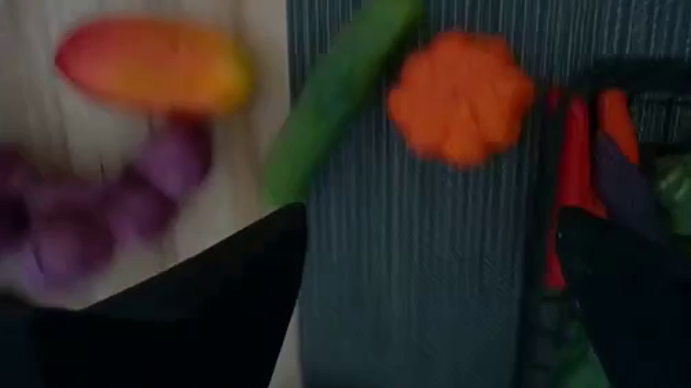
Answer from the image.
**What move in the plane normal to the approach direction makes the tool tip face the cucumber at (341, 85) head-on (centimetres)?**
left: 4.4 and up: 0.3

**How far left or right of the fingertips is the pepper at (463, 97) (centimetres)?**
right: 2.3

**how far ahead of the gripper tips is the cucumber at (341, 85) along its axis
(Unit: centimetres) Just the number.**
15.8

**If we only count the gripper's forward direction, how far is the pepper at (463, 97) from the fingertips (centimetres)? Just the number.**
13.2

